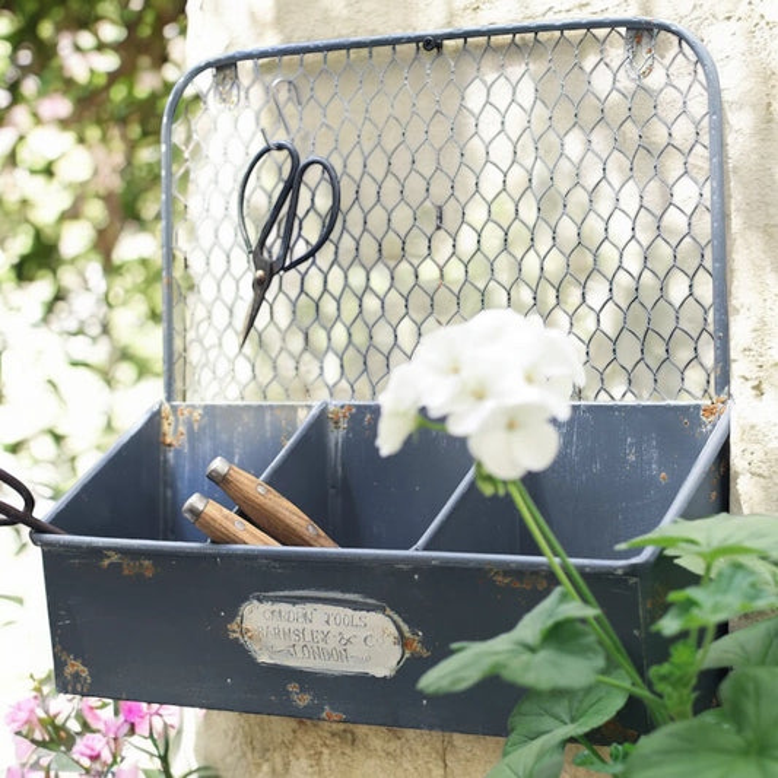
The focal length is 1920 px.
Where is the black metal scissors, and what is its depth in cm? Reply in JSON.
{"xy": [288, 226], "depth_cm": 150.0}
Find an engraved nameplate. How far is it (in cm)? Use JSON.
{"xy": [323, 634], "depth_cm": 130.1}
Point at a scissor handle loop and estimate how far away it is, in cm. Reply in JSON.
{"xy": [295, 208], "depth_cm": 150.5}
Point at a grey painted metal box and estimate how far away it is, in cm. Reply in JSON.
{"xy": [403, 264], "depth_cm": 153.6}
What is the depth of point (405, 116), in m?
1.536
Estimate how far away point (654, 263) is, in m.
1.452
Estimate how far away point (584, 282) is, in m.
1.477
